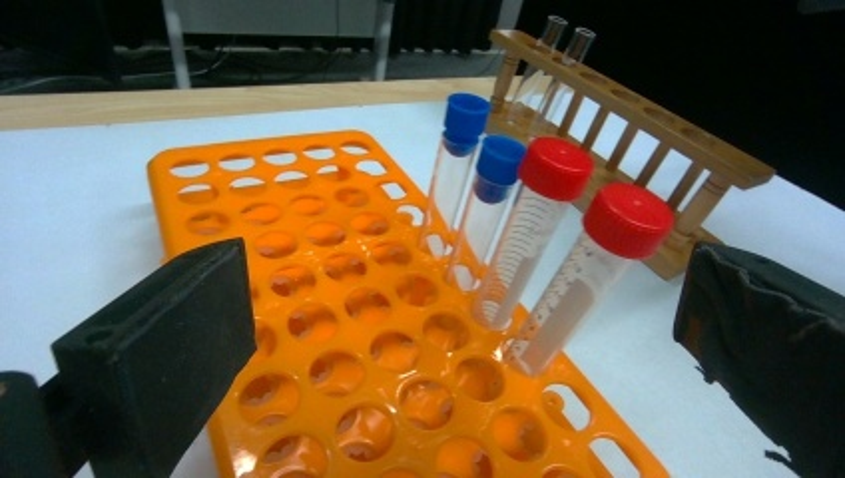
Question: Is the red cap located at (628, 218) neither right of the centre nor in the exact middle of the photo?
Answer: no

Question: Which border of the image, left or right, is nearer to the red cap located at (628, 218)?
Answer: right

